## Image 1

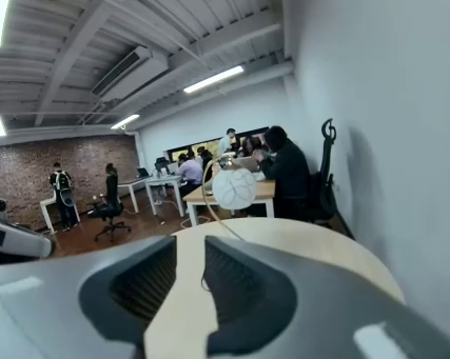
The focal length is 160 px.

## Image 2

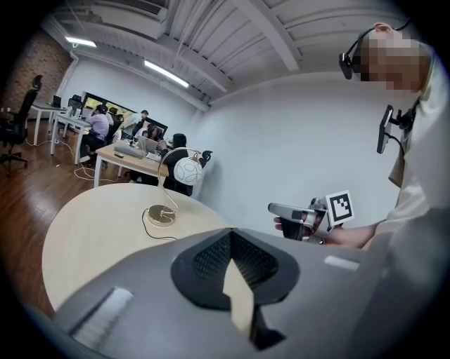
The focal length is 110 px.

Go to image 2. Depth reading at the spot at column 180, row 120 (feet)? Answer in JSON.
{"estimate_ft": 10.9}
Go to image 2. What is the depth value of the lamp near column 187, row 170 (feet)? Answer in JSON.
{"estimate_ft": 1.4}
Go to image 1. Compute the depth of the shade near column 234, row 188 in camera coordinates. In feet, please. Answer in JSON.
{"estimate_ft": 1.4}
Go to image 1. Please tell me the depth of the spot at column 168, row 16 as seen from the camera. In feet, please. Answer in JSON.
{"estimate_ft": 4.5}
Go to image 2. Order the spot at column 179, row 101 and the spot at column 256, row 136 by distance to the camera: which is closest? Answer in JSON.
{"estimate": "spot at column 256, row 136"}
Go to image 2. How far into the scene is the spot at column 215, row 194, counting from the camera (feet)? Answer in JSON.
{"estimate_ft": 5.1}
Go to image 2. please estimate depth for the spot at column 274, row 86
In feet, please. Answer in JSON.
{"estimate_ft": 4.2}
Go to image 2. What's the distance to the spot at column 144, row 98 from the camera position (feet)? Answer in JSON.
{"estimate_ft": 7.9}
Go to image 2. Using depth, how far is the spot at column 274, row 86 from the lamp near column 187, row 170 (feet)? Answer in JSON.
{"estimate_ft": 6.2}
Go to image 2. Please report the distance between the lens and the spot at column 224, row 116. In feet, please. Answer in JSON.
{"estimate_ft": 6.9}
